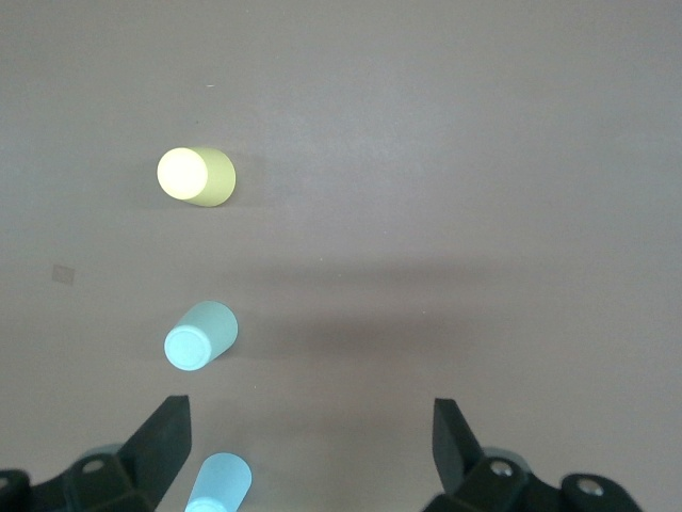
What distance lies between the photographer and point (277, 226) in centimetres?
54.4

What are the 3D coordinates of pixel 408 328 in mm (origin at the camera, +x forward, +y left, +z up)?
(559, -88, -95)

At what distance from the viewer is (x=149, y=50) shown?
51.5 centimetres

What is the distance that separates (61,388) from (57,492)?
0.597 metres

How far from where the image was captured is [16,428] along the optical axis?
59.1 cm

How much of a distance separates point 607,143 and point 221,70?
499 millimetres

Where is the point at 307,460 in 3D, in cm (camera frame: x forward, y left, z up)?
(59.0, 5.2, -29.1)

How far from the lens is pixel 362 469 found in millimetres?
591

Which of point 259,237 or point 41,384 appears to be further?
point 41,384

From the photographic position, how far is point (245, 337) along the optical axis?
1.858ft

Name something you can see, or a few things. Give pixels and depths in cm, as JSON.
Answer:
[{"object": "yellow cup", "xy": [197, 176], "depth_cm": 45.2}, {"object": "light blue cup", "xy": [218, 484], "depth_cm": 53.7}, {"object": "mint green cup", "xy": [201, 335], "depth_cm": 48.1}]

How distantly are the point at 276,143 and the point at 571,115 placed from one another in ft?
1.233

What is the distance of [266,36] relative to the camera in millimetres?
510

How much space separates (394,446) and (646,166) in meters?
0.501

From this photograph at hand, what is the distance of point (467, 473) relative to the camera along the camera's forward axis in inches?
4.46

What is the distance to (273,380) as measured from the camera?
574 millimetres

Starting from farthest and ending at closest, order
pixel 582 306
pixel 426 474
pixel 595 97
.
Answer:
pixel 426 474 > pixel 582 306 > pixel 595 97

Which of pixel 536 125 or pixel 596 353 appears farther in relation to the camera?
pixel 596 353
